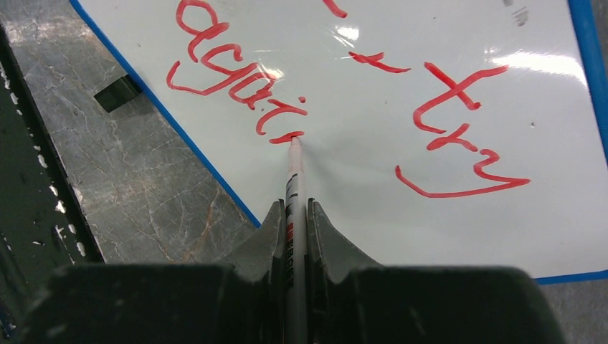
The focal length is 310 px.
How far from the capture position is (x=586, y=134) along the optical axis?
0.457 ft

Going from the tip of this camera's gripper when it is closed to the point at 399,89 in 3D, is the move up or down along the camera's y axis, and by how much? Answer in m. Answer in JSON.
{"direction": "up", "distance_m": 0.058}

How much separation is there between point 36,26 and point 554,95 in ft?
0.943

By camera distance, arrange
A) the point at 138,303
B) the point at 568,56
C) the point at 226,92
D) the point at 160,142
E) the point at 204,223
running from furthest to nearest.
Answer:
the point at 204,223
the point at 160,142
the point at 226,92
the point at 568,56
the point at 138,303

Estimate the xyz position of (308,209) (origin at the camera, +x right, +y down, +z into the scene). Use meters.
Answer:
(0.002, 0.015, 0.129)

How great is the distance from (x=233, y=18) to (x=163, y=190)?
0.139m

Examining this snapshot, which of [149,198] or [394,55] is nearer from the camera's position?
[394,55]

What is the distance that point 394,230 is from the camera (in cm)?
20.6

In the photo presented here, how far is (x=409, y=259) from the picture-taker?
218 mm

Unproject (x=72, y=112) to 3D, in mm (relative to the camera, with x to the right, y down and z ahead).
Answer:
(-155, -41, 206)

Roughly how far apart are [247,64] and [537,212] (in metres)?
0.178

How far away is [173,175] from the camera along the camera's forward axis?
0.234m

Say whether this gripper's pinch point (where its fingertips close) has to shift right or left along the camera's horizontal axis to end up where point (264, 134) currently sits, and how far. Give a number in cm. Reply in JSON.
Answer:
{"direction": "left", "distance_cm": 2.2}

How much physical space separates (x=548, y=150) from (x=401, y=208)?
0.263ft

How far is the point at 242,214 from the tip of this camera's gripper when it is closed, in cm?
12.0

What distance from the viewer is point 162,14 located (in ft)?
0.546

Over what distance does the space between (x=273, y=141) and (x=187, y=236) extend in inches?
4.52

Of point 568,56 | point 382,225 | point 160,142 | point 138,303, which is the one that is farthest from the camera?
point 160,142

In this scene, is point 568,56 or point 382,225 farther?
point 382,225

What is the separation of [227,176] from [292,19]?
117 mm

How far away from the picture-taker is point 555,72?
13.0cm

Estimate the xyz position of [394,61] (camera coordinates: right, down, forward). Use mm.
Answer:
(43, -53, 146)

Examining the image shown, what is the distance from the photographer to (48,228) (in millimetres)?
215

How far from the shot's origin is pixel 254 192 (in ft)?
0.739

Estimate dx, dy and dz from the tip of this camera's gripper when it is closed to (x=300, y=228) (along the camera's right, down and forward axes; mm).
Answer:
(1, 3, -42)

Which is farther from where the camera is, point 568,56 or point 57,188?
point 57,188

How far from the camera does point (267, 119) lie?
7.33 inches
